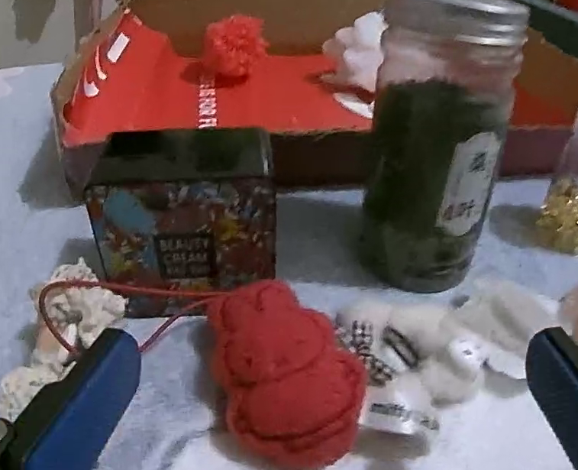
**Which of these is closer to the viewer: the red knitted toy near (285,378) or the black printed tin near (182,218)?**
the red knitted toy

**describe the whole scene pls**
Small soft items, including a red yarn one with a cord loop, sit at the front between two dark gripper fingers. Behind them are a dark patterned box and a jar with a white label. An open cardboard box with a red interior lies across the back, holding a red pom-pom and something white and fluffy.

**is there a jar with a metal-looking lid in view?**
Yes, there's a clear jar with a silvery lid.

**What's the depth to the surface at (284,181), in mm?**
260 mm

**In the actual world, the red knitted toy near (285,378) is how far from the surface at (362,46), in mm?**
299 mm

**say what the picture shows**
A gripper is reaching over a pale surface cluttered with soft trinkets, a printed box, a jar of dark contents and an open cardboard box.

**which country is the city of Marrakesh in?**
Morocco

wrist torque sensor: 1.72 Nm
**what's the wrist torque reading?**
1.72 Nm

